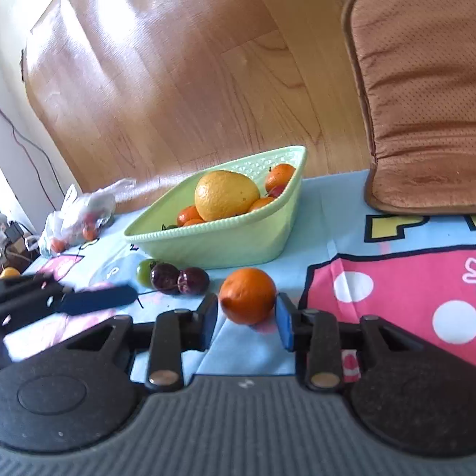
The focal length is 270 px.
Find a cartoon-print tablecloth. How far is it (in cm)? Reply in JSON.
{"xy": [324, 227], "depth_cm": 23.4}
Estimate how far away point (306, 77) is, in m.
0.31
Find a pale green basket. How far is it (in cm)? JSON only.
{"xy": [222, 238], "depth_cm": 20.2}
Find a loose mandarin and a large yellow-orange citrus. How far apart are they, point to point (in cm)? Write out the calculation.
Loose mandarin: pixel (248, 295), depth ≈ 13.7 cm
Large yellow-orange citrus: pixel (227, 196), depth ≈ 25.1 cm
Gap across the image ≈ 6.9 cm
Depth gap = 25.1 - 13.7 = 11.4 cm
Straight-line distance = sqrt(gap across the image^2 + depth gap^2) = sqrt(6.9^2 + 11.4^2) = 13.3 cm
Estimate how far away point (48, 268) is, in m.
0.47
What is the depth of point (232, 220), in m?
0.19
